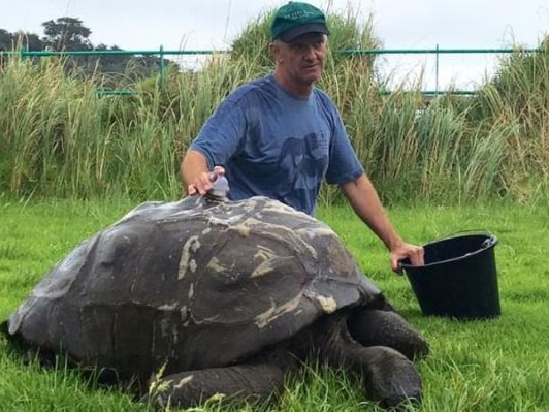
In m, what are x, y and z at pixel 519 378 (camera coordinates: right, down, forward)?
(0.91, 0.64, 3.36)

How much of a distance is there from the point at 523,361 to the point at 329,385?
98 centimetres

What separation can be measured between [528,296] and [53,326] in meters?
3.09

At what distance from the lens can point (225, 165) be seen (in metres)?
4.54

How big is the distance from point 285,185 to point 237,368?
163cm

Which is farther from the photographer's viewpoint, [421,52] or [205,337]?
[421,52]

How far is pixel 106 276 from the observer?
11.7ft

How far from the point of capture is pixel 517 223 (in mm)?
8495

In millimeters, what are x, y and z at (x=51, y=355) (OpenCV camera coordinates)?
(-932, 624, 3754)

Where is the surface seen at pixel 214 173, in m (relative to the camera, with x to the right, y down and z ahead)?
(-0.25, -0.13, 3.75)

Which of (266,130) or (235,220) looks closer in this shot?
(235,220)

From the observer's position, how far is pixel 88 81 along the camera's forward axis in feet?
37.6

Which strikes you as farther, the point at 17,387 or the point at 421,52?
the point at 421,52

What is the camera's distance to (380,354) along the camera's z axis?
3277 mm

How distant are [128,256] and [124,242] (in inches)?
3.4

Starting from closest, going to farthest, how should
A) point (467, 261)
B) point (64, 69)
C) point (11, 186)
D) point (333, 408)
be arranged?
point (333, 408) < point (467, 261) < point (11, 186) < point (64, 69)

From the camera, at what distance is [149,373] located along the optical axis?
340 cm

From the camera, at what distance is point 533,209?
9.58 m

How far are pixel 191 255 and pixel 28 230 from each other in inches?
180

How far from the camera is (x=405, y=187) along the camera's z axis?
10.4 m

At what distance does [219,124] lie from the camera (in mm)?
4464

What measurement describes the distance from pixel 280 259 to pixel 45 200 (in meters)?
6.78

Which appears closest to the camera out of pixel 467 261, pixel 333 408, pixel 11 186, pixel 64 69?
pixel 333 408
